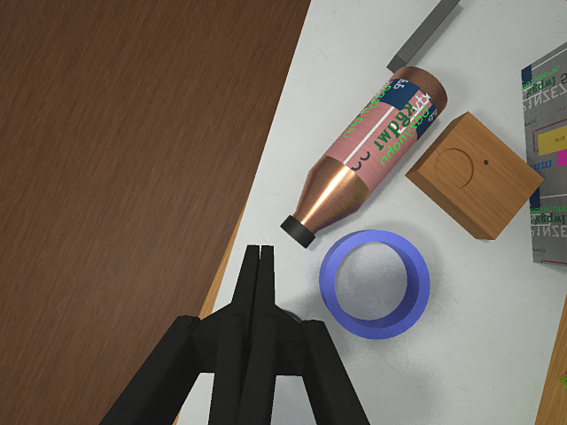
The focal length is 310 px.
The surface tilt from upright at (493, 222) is 90°.
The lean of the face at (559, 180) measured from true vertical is 0°.
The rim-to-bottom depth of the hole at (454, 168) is 3 mm.
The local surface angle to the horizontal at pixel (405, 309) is 89°.
